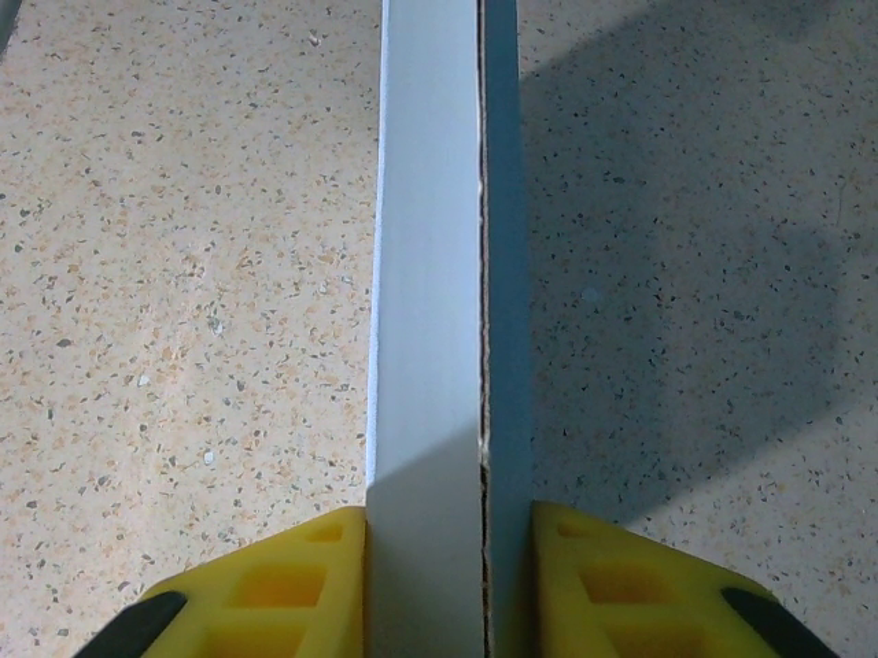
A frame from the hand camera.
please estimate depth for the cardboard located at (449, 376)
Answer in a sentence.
The depth is 83 millimeters.
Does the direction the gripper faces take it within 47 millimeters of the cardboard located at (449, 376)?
Yes.
